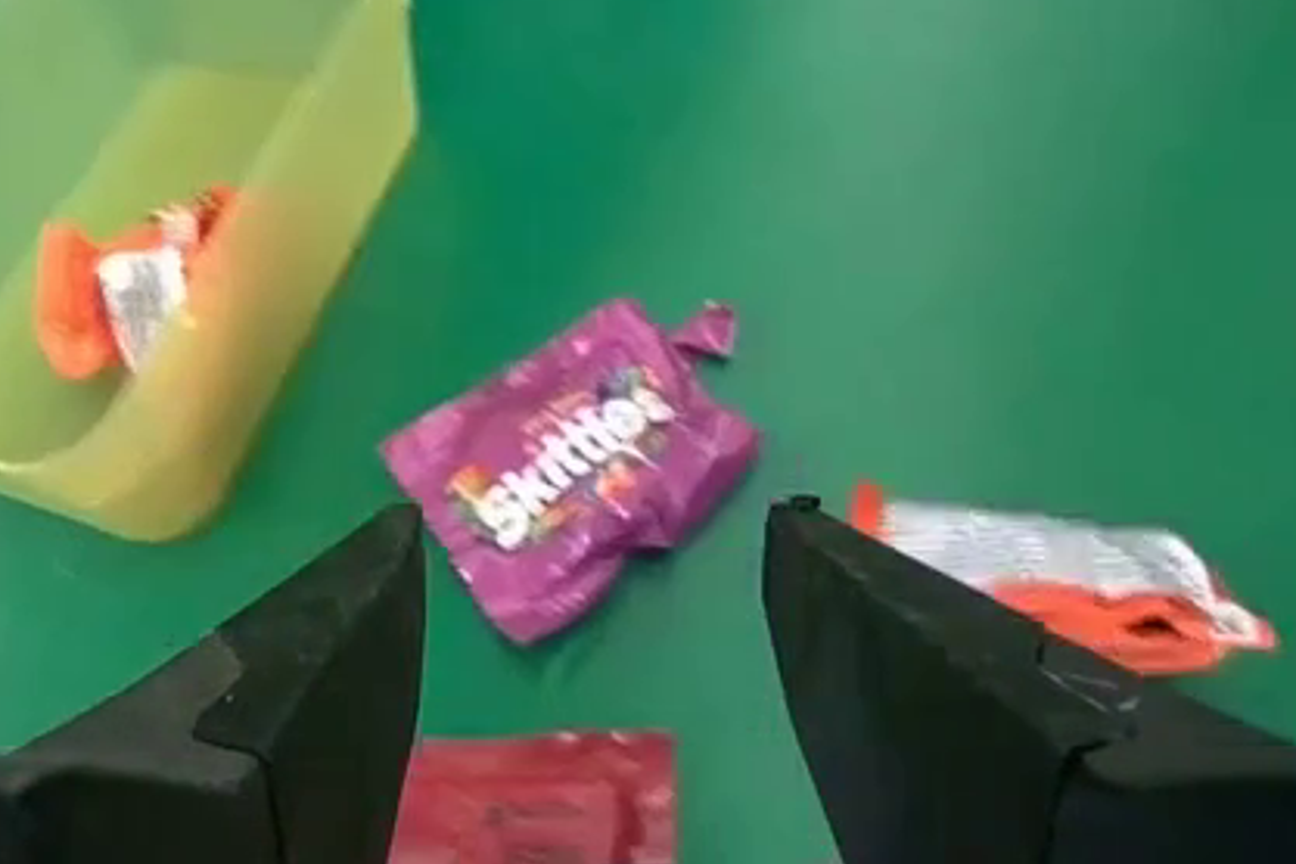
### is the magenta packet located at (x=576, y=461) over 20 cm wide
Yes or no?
No.

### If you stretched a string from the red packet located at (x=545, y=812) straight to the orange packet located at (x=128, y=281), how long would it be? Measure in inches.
6.8 in.

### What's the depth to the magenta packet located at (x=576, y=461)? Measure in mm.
250 mm.

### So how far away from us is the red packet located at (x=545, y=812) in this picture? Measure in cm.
21.7 cm.

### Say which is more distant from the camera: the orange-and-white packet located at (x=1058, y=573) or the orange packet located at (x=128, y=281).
The orange packet.

